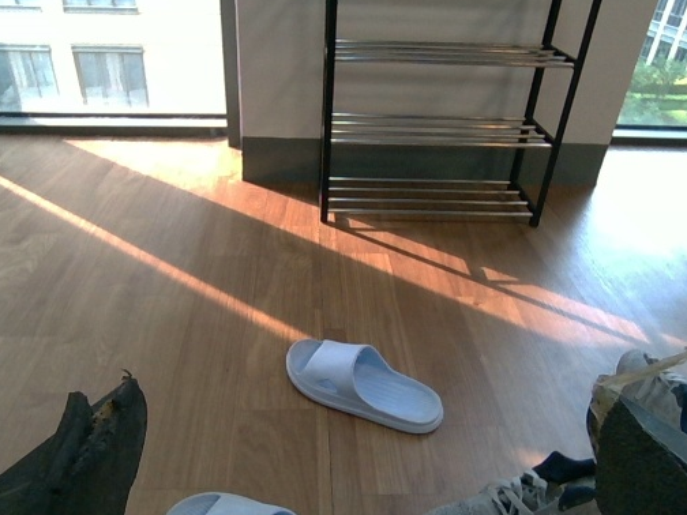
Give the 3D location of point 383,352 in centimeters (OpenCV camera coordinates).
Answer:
(6.2, 14.8, 85.0)

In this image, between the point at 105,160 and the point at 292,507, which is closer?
the point at 292,507

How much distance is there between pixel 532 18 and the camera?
122.1 centimetres

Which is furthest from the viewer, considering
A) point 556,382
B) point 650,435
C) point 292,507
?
point 556,382

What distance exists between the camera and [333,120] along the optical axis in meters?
1.301

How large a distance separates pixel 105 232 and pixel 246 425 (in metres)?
0.651

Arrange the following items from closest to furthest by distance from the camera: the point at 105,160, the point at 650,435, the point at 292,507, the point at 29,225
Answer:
the point at 650,435 → the point at 292,507 → the point at 29,225 → the point at 105,160

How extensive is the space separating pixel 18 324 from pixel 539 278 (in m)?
0.928

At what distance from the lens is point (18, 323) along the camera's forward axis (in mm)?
873

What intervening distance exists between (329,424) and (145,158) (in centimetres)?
110.0

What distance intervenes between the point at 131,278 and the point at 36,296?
0.548ft

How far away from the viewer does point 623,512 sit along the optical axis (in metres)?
0.088

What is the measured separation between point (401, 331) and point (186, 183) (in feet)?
2.515

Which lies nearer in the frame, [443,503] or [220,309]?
[443,503]

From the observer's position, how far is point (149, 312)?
2.986 ft

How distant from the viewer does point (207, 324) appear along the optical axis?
88.6cm

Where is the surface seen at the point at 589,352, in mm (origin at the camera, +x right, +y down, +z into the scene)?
(386, 150, 867)

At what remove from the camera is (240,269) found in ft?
3.402

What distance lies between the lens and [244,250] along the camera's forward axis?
3.608 ft

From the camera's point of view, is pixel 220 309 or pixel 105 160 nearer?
pixel 220 309

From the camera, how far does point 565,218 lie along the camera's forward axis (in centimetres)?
127.0

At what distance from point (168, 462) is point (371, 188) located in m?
0.873

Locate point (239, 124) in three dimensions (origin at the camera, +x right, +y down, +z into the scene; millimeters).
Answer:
(-295, -374, 1537)
